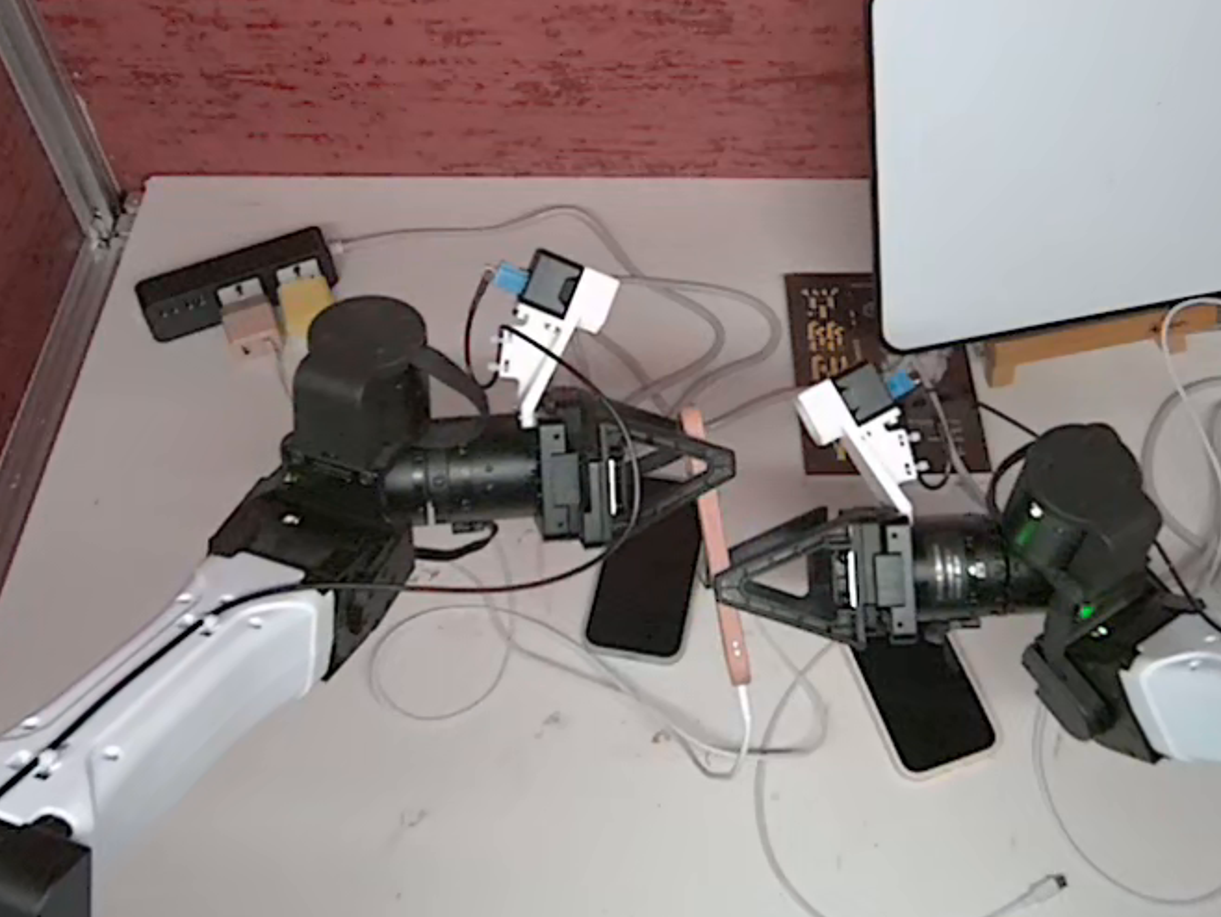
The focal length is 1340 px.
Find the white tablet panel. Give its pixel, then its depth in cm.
(1131, 127), 105.9 cm
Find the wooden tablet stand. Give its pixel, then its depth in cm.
(1002, 361), 107.4 cm
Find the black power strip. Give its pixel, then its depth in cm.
(184, 301), 111.5 cm
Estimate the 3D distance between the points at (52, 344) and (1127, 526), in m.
0.95
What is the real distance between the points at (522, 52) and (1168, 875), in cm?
79.1
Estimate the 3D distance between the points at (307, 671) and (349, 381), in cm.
13.1
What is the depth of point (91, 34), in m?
1.13
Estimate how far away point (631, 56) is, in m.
1.15
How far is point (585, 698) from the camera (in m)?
0.93
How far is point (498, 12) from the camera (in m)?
1.11
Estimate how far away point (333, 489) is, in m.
0.66
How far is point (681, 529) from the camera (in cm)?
101.2
